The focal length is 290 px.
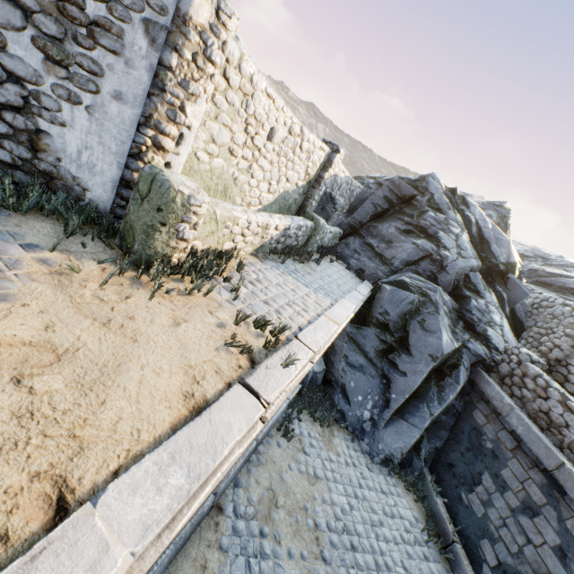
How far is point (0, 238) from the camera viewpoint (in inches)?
113

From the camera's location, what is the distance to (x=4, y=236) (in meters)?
2.93

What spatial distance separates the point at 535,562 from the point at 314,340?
20.8ft

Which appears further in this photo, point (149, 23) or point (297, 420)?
point (297, 420)

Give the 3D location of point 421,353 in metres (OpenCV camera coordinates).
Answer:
(3.89, 1.94, 8.34)

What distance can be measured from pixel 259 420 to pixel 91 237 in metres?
3.15

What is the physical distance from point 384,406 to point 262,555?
198 inches

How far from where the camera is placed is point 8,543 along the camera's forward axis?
1312 mm

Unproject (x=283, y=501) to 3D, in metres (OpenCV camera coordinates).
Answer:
(-0.06, 4.21, 5.63)

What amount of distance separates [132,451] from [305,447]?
6.07 metres

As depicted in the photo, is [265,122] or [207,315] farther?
[265,122]

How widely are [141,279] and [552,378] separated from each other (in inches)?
410

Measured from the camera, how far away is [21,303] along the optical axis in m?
2.38

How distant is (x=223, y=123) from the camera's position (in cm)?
463

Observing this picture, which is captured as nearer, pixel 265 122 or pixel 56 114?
pixel 56 114

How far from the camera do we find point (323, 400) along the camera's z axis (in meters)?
8.61

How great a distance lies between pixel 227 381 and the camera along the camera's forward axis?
2848 mm

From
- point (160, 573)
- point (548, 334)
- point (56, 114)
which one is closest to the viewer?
point (56, 114)

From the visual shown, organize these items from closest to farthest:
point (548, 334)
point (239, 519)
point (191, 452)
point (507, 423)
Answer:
point (191, 452)
point (239, 519)
point (507, 423)
point (548, 334)

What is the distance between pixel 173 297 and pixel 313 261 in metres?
5.95

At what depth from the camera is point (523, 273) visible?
37.9ft

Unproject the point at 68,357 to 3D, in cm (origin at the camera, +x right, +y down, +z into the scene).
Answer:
(-168, 54, 220)

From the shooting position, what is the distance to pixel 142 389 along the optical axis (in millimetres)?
2297
